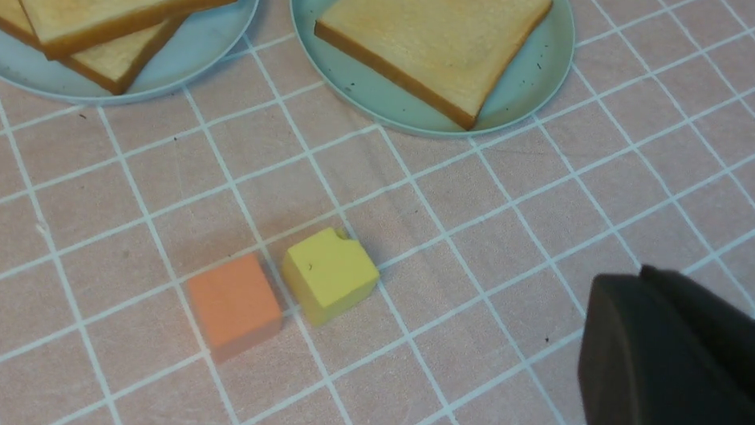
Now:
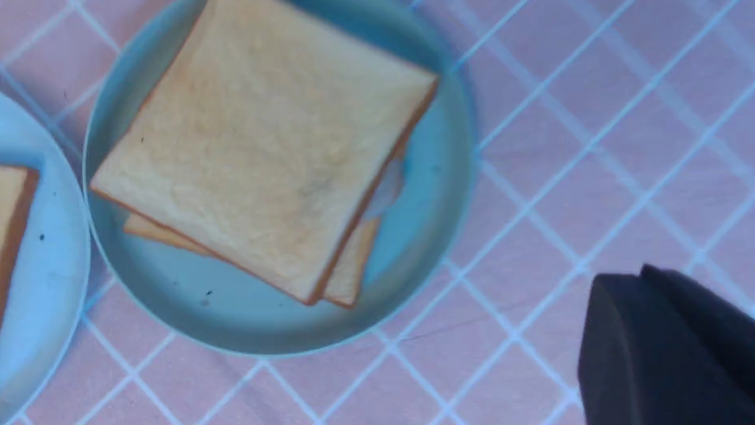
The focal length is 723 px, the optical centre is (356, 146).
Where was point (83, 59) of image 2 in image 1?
out of view
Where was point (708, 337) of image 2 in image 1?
on the gripper
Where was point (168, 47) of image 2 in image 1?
out of view
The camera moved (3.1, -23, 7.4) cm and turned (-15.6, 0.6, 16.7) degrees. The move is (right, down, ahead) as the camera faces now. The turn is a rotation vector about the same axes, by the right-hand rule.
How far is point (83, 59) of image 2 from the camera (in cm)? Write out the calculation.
Same point in image 1: out of view, so can't triangulate
Depth by eye ≈ 38.2 cm
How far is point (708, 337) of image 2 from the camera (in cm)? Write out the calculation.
Same point in image 1: it moves with the camera, so can't triangulate
Depth by eye ≈ 9.7 cm
